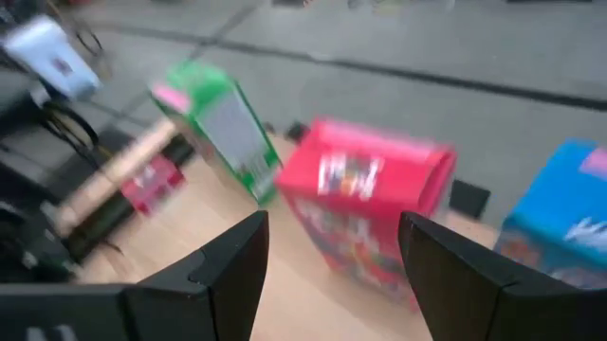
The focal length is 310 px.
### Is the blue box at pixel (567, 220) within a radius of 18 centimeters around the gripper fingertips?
Yes.

